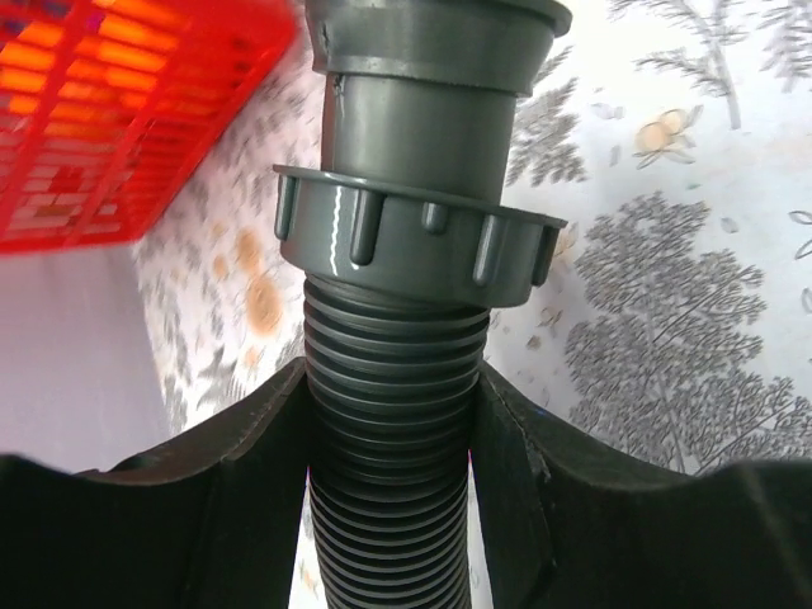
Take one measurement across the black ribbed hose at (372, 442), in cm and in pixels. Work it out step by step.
Real size ≈ 3.7 cm
Edges: (316, 442), (467, 442)
Apparent size = 467 - 316 = 151 px
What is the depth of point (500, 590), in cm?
9.3
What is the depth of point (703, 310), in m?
0.173
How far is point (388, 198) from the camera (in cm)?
9.1
